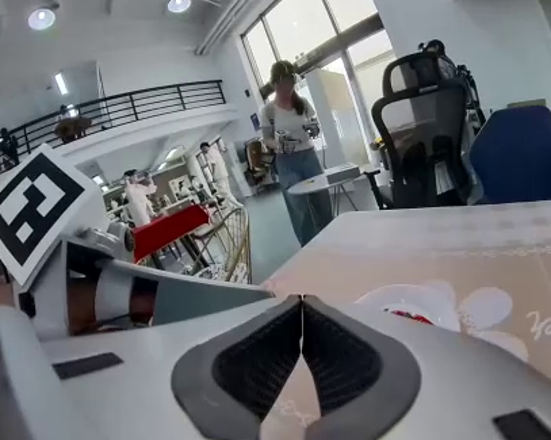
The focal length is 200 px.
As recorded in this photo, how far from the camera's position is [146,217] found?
6.198 feet

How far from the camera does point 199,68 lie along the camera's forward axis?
4.837 meters

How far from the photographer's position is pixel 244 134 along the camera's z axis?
216.97 inches

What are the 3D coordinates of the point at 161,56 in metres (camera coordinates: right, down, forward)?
(-3.219, -4.252, 4.175)

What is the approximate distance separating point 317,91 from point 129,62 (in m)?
4.981

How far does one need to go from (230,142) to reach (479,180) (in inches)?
244.81

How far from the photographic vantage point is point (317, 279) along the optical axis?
1.307ft

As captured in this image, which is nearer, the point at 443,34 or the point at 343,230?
the point at 343,230

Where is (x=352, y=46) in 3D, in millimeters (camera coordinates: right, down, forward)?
(1413, -3319, 2908)

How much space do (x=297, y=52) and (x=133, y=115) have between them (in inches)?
163.93

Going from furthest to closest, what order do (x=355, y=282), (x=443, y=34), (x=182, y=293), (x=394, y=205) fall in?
(x=443, y=34)
(x=394, y=205)
(x=355, y=282)
(x=182, y=293)

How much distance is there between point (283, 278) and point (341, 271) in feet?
0.427

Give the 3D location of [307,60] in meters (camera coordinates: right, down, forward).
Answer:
(0.625, -3.430, 3.566)

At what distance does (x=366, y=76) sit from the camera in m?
3.066

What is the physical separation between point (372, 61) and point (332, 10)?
1.416 meters

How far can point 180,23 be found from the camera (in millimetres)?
4203

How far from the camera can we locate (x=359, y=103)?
11.016 ft

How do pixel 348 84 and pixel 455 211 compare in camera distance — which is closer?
pixel 455 211

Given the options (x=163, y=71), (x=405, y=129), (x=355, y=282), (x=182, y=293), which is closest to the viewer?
(x=182, y=293)

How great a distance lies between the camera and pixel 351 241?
0.468 m

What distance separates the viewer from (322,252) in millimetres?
480

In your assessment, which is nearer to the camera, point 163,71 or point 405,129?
point 405,129

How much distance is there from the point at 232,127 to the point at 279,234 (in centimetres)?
443.1
